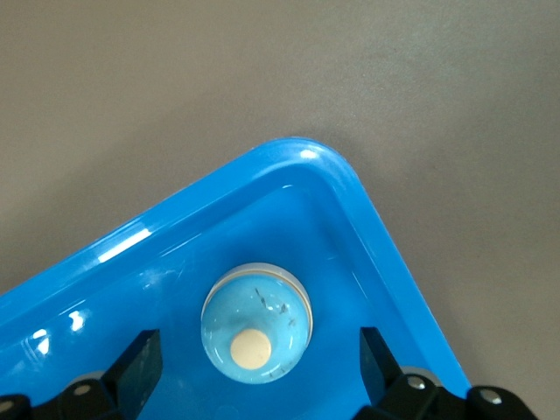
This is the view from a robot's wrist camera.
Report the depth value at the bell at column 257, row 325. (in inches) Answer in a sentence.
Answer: Measured from the camera, the bell at column 257, row 325 is 6.6 inches away.
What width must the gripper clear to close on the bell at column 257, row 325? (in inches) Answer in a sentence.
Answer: In reality, the bell at column 257, row 325 is 2.4 inches wide.
